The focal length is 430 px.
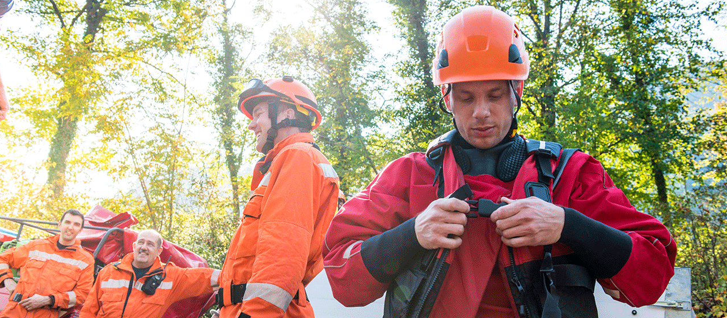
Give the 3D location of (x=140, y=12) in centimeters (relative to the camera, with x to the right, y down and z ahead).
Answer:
(-814, -537, 1581)

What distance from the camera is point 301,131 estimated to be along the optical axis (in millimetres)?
3169

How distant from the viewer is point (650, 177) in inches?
521

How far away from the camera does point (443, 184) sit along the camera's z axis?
4.60 feet

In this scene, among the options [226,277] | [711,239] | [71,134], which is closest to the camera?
[226,277]

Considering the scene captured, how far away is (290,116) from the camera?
3.12 m

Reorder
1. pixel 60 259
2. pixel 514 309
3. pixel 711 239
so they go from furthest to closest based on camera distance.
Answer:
1. pixel 711 239
2. pixel 60 259
3. pixel 514 309

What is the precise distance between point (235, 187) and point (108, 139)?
15.1 ft

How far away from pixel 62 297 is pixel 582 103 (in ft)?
37.0

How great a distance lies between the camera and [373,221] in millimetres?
1448

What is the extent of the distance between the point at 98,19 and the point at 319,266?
62.7 ft

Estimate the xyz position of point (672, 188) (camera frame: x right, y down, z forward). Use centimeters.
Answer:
(997, 95, 1392)

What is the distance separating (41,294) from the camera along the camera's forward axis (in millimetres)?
6177

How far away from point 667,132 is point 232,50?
16.5 meters

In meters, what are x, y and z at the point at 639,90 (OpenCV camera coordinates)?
(7.80, -1.93, 12.20)

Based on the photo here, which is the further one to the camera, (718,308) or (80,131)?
(80,131)

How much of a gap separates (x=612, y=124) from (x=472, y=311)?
11.9 metres

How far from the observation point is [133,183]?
14.0 m

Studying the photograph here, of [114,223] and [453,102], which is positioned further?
[114,223]

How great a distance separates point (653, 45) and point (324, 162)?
44.9 ft

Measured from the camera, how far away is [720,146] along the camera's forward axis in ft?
38.3

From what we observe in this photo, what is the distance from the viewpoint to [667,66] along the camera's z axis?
497 inches

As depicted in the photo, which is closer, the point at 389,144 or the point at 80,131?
the point at 389,144
